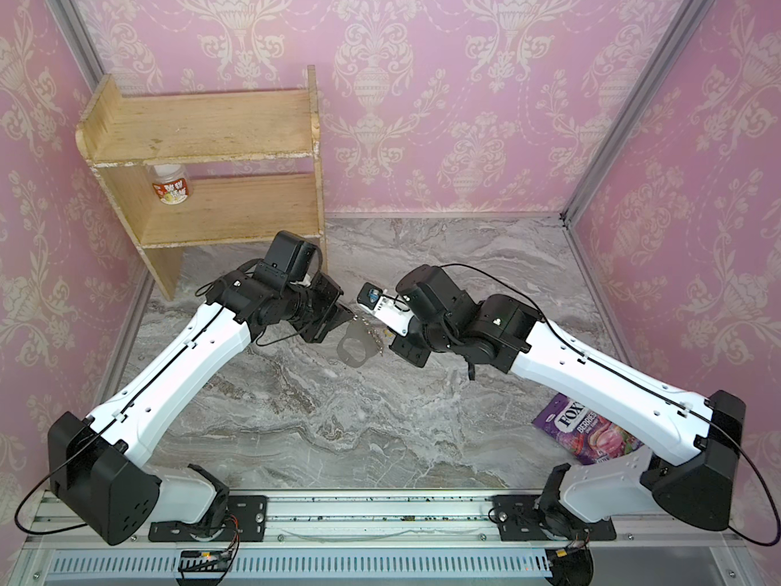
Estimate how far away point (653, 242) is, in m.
0.949
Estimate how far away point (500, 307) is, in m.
0.513
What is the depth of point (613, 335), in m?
1.028
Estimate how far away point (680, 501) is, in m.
0.440
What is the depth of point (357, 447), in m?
0.826
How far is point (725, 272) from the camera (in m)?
0.770
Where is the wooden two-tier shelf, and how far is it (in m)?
(217, 168), 1.157 m
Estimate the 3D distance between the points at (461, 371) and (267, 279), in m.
0.547
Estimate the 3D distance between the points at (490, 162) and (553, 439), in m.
0.682
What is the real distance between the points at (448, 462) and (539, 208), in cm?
80.4
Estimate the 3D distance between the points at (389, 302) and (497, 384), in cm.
43.3
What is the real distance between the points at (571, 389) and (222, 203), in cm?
77.7
